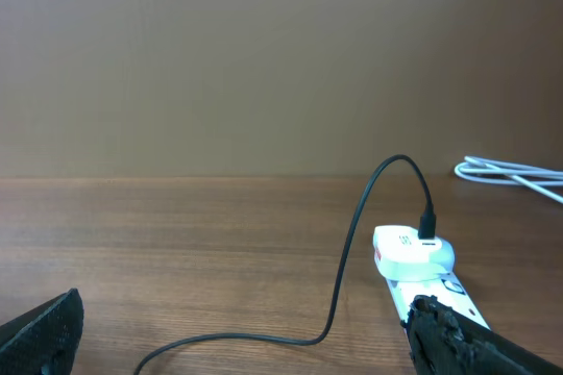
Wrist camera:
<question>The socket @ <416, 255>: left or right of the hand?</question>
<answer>Confirmed: right.</answer>
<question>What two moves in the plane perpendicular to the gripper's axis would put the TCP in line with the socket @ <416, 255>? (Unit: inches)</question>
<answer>Move the gripper 6.4 inches right and 4.9 inches down.</answer>
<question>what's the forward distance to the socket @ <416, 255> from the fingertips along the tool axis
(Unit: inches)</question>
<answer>I'd say 7.7 inches.</answer>
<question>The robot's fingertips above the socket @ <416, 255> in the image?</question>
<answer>No.</answer>
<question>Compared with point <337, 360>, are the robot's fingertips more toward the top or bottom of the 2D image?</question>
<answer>The robot's fingertips are closer to the top edge than point <337, 360>.</answer>
